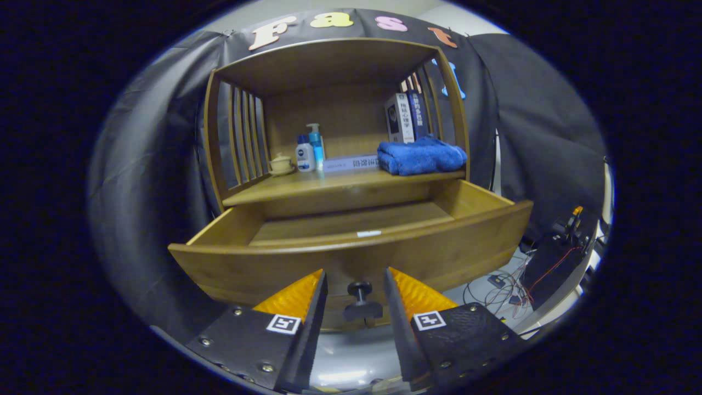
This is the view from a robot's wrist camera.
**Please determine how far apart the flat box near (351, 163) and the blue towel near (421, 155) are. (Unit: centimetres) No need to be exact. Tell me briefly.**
I get 22 centimeters.

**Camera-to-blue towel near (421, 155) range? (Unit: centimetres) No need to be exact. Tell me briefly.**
Maybe 30 centimeters.

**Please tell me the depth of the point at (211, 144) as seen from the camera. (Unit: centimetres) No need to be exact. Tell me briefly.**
Depth: 26 centimeters.

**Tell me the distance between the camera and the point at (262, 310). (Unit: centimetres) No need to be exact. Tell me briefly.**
It's roughly 8 centimeters from the lens.

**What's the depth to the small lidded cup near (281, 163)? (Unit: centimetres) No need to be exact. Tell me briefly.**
Maybe 53 centimeters.

